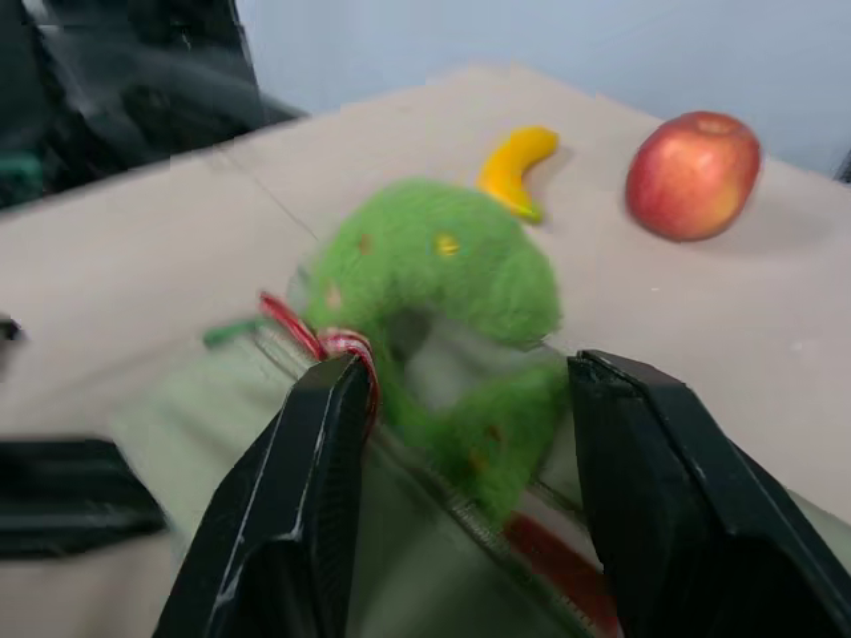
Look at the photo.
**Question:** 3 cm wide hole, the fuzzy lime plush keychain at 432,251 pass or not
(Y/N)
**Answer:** N.

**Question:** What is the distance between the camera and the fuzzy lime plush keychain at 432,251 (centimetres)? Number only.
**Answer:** 10.9

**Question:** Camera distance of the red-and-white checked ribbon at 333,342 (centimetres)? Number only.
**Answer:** 11.0

